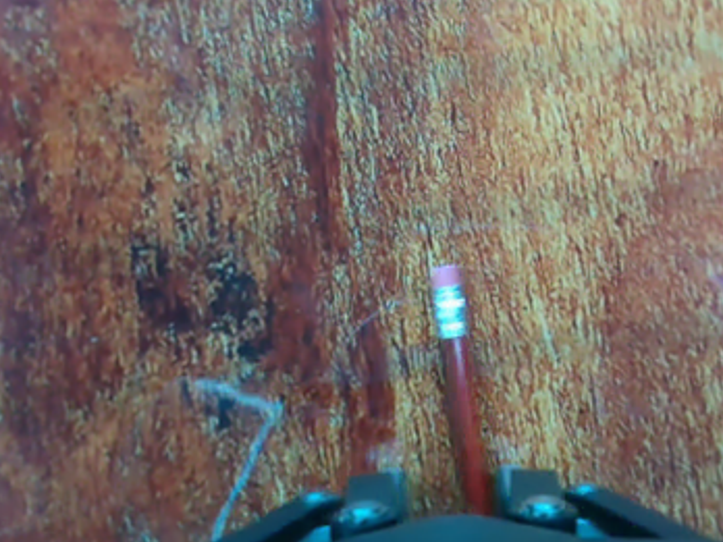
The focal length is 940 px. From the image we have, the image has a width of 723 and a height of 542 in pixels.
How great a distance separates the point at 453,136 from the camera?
10.26 inches

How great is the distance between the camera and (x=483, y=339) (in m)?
0.262

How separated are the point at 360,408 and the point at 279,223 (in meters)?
0.056

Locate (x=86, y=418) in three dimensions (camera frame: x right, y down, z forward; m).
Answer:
(-0.074, 0.040, 0.269)

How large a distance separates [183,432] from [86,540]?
1.52 inches

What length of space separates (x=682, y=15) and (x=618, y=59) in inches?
0.88

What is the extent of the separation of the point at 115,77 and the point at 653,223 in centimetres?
15.5

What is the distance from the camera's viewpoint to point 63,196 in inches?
10.54

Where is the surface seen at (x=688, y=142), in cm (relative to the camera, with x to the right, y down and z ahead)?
(9.2, -3.6, 25.6)

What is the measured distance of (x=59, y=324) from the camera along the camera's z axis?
0.882ft

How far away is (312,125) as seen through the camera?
263 millimetres

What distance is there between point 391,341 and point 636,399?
7.1cm

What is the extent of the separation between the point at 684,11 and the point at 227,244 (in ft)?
0.474

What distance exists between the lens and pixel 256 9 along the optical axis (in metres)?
0.263

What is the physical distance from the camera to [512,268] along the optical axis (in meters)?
0.261

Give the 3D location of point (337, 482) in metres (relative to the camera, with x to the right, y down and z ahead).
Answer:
(-0.006, 0.058, 0.265)

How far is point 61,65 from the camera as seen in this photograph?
0.267 meters

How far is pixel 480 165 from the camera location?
260 mm
